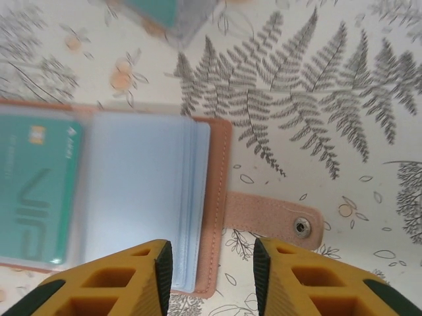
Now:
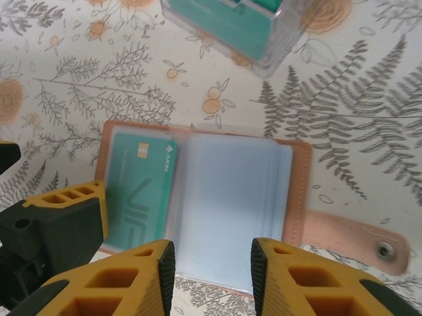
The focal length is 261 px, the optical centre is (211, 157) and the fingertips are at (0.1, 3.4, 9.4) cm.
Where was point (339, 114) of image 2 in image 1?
[258, 90]
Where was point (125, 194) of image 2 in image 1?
[16, 189]
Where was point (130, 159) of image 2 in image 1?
[21, 146]
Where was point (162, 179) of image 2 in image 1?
[64, 168]
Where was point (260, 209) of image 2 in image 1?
[177, 194]
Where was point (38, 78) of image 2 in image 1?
out of view
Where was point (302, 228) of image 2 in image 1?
[223, 212]
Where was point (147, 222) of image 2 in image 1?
[47, 221]
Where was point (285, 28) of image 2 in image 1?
out of view
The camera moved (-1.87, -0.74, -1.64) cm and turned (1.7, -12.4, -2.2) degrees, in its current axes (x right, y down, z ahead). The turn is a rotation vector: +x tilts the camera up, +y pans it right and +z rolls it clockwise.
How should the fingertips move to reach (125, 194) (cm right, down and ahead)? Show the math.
Same point in image 1: (16, 189)
Lens distortion: small
Corrected for the turn = (16, 189) rotated by (-1.7, 12.4, 2.2) degrees = (91, 187)
Disparity in x = 91 − 125 = -34 px
Pixels from centre = 91 − 211 = -120 px
Depth = (focal length × move right − pixels from centre × move ahead) ÷ disparity = (261 × (-1.87) − (-120) × (-1.64)) ÷ (-34) = (-488.07 − 196.8) ÷ (-34) = -684.87 ÷ (-34) = 20.1 cm
Right of the camera = (x − centre x) × depth ÷ focal length = (125 − 211) × 20.1 ÷ 261 = -6.6 cm
Down from the camera = (y − centre y) × depth ÷ focal length = (194 − 157) × 20.1 ÷ 261 = 2.8 cm
Offset = (right, down, depth) − fingertips = (-6.6, 2.8, 20.1) − (0.1, 3.4, 9.4) = (-6.7, -0.6, 10.7) cm
Between the fingers? no
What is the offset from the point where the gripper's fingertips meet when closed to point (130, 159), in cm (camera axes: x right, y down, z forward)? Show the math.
Same point in image 1: (21, 146)
Lens distortion: small
Corrected for the turn = (21, 146) rotated by (-1.7, 12.4, 2.2) degrees = (97, 149)
Disparity in x = 97 − 130 = -33 px
Pixels from centre = 97 − 211 = -114 px
Depth = (focal length × move right − pixels from centre × move ahead) ÷ disparity = (261 × (-1.87) − (-114) × (-1.64)) ÷ (-33) = (-488.07 − 186.96) ÷ (-33) = -675.03 ÷ (-33) = 20.5 cm
Right of the camera = (x − centre x) × depth ÷ focal length = (130 − 211) × 20.5 ÷ 261 = -6.4 cm
Down from the camera = (y − centre y) × depth ÷ focal length = (159 − 157) × 20.5 ÷ 261 = 0.2 cm
Offset = (right, down, depth) − fingertips = (-6.4, 0.2, 20.5) − (0.1, 3.4, 9.4) = (-6.5, -3.2, 11.1) cm
Between the fingers? no
